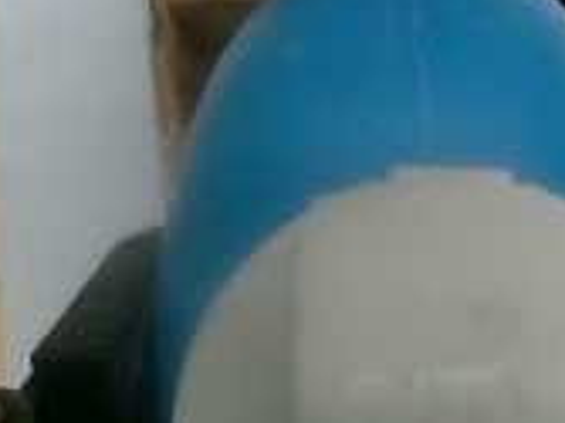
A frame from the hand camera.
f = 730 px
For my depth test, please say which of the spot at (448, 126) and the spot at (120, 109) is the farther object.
The spot at (120, 109), by depth.
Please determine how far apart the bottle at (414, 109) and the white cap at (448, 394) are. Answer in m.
Looks like 0.030 m.
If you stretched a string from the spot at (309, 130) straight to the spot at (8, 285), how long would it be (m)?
Roughly 0.276 m in a straight line.
